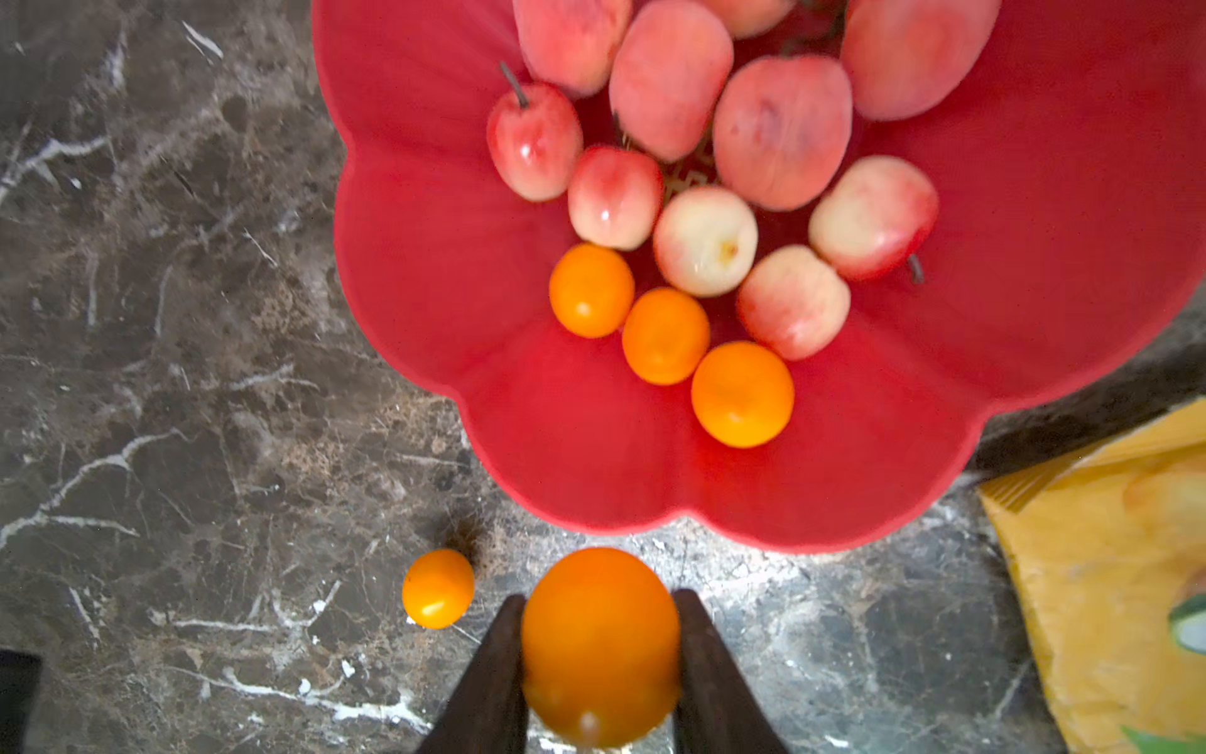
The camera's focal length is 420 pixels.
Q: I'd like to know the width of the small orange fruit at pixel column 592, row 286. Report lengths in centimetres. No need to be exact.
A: 3 cm
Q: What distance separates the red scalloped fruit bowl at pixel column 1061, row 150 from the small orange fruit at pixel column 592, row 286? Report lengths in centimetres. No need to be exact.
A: 14 cm
